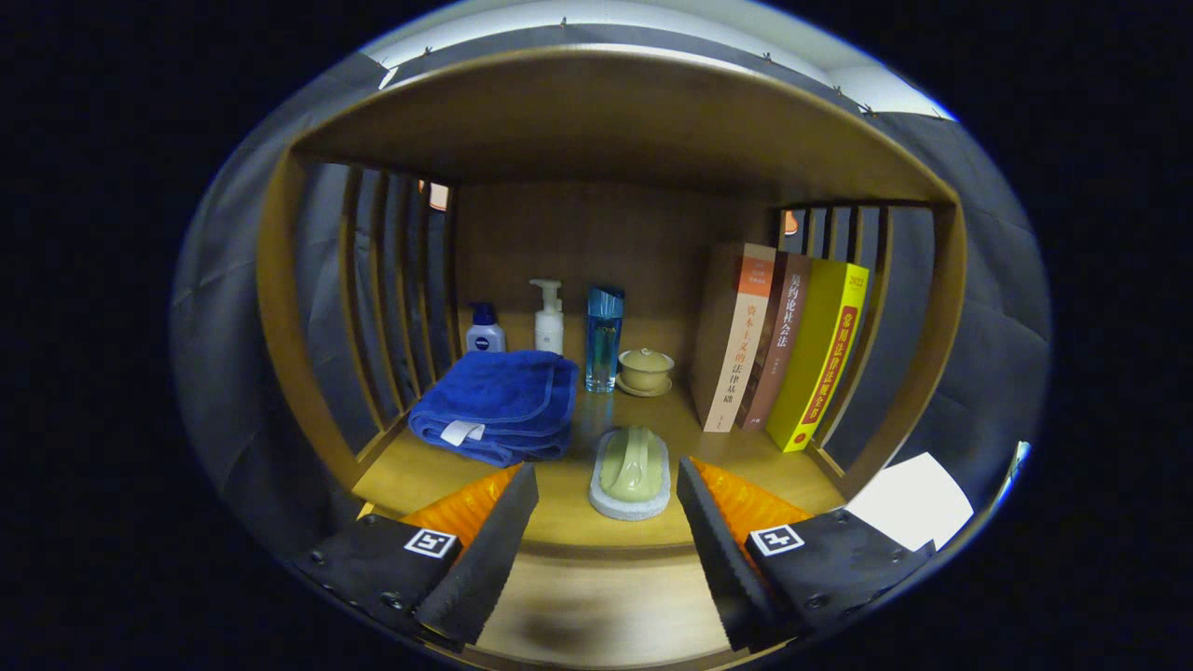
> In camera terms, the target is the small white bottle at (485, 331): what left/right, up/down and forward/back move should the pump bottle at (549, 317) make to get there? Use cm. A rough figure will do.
Left by 11 centimetres / down by 2 centimetres / forward by 0 centimetres
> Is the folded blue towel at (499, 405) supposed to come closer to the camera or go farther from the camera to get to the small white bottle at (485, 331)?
Farther
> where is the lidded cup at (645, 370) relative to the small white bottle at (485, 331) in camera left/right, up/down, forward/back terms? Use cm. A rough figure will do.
Right by 25 centimetres / down by 7 centimetres / back by 2 centimetres
